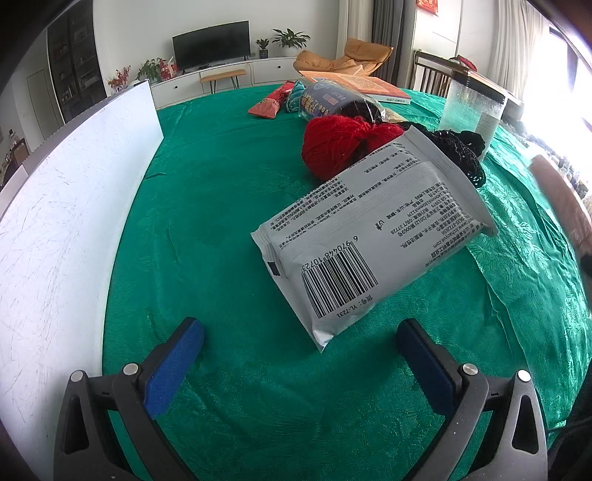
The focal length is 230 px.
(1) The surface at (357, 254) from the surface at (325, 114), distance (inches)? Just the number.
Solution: 6.6
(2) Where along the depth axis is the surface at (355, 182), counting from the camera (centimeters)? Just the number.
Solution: 11.8
